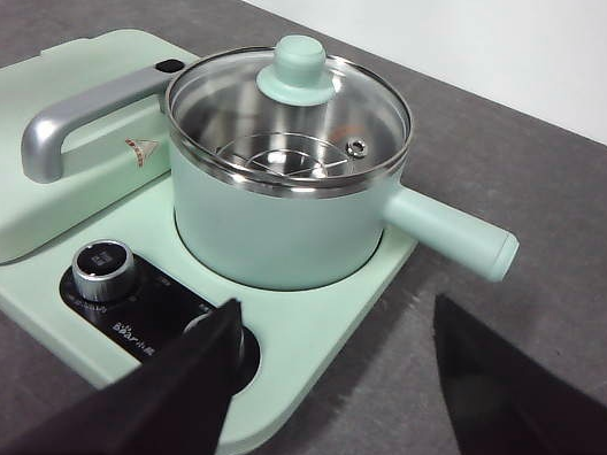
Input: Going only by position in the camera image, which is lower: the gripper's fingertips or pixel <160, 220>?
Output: the gripper's fingertips
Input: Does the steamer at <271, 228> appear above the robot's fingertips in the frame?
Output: yes
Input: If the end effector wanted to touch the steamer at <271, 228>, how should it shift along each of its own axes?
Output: left by 0.04 metres, down by 0.05 metres, forward by 0.16 metres
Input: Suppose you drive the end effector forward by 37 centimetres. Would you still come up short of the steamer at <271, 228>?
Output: no
